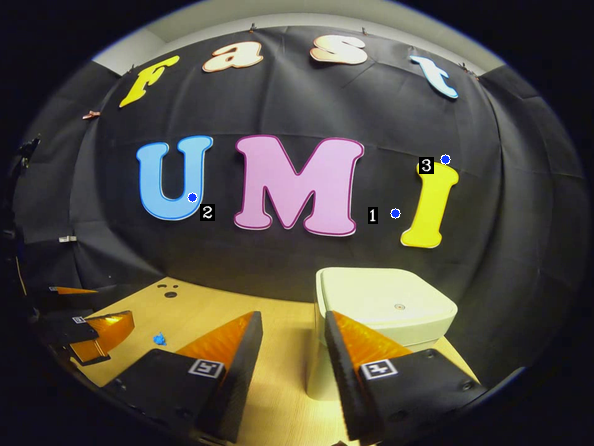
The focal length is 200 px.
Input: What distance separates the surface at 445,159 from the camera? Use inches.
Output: Approximately 17.8 in.
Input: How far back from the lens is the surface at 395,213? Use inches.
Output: About 20.4 in from the camera.
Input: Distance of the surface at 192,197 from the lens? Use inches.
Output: That's 21.8 in.
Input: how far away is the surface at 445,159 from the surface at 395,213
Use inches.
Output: Straight line: 10.3 in.
